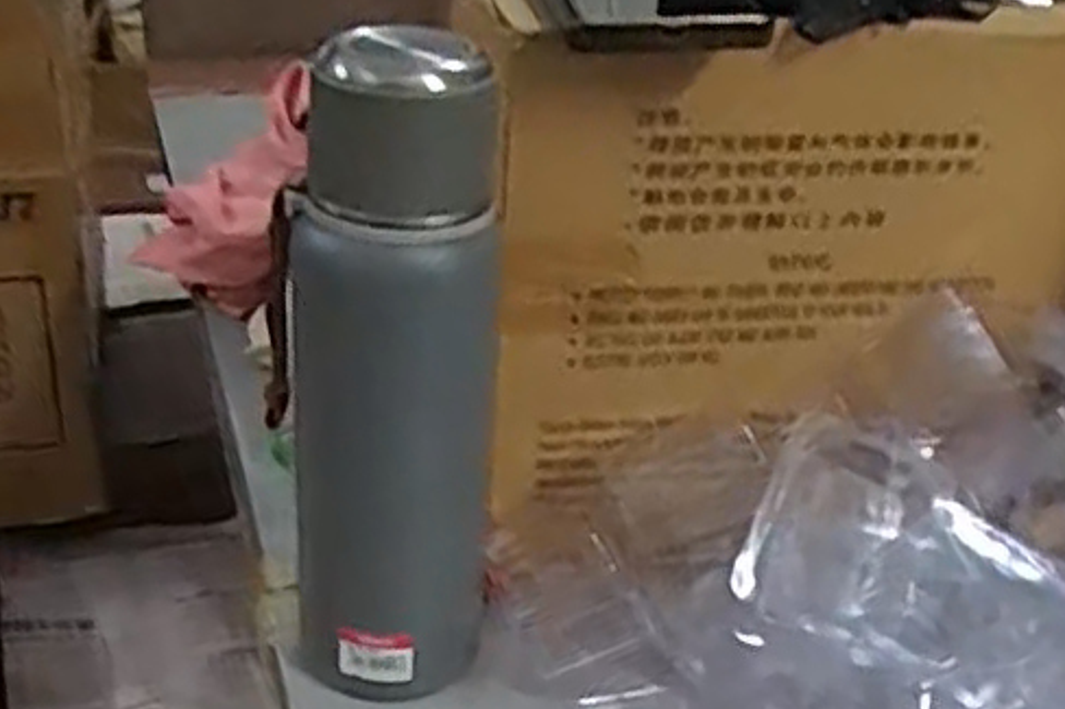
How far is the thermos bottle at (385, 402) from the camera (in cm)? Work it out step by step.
Edges: (385, 24), (385, 699)
Actual span ≈ 27.5 cm
Apparent span = 699 − 24 = 675 px
Focal length ≈ 1340 px
Depth = focal length × actual span / apparent span = 1340 × 27.5 / 675 = 54.6 cm
